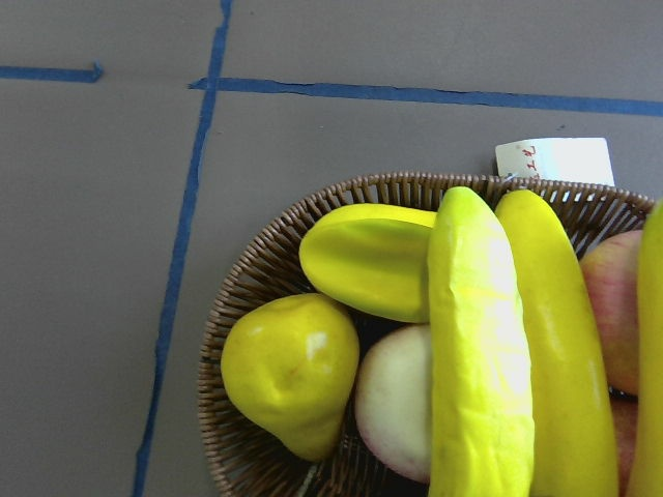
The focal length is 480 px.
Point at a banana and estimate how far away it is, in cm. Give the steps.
Pixel: (482, 449)
Edge pixels: (432, 341), (525, 341)
Apparent size = 525 - 432 = 93 px
Actual size ≈ 3.7 cm
Depth = focal length × actual size / apparent size = 480 × 3.7 / 93 = 19.1 cm
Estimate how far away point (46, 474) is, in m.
0.314
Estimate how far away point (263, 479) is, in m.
0.269
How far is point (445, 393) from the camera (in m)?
0.190
